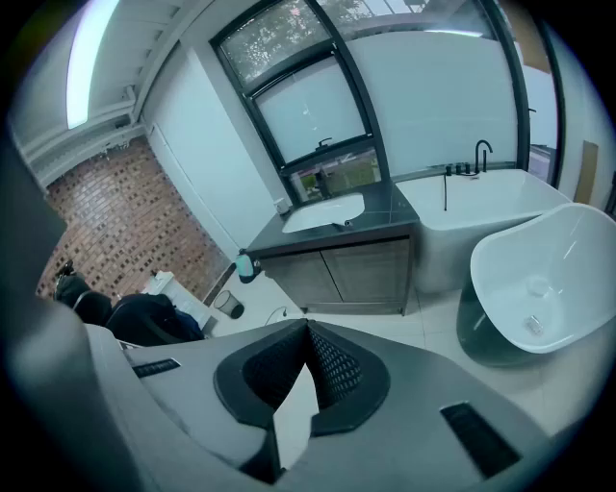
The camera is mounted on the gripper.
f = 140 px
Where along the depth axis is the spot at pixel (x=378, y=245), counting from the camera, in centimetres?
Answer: approx. 57.2 cm
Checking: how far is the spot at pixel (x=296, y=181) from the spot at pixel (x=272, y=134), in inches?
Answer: approx. 27.0 in
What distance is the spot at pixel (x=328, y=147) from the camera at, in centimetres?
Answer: approx. 146.7 cm
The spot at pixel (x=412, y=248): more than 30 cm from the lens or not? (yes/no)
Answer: yes
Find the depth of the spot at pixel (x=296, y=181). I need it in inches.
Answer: approx. 74.7 in
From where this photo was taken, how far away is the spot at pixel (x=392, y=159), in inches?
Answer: approx. 54.1 in
